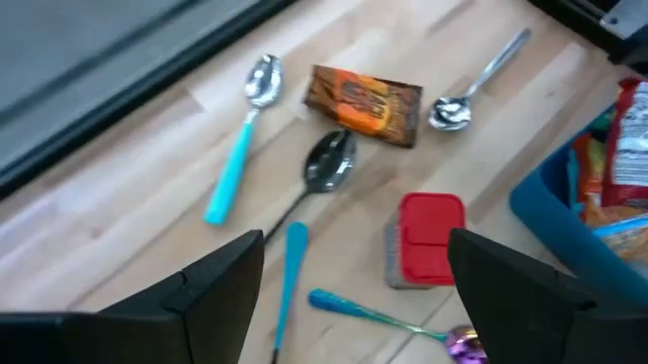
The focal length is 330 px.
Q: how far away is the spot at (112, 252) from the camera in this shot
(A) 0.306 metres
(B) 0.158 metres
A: A
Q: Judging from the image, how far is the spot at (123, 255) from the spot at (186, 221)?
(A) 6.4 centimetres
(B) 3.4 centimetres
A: A
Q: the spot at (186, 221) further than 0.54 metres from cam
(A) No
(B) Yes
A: A
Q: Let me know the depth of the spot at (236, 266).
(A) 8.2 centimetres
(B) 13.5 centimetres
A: A
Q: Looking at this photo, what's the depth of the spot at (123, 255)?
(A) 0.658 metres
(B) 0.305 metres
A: B
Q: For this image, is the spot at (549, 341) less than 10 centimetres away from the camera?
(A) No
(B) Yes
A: B
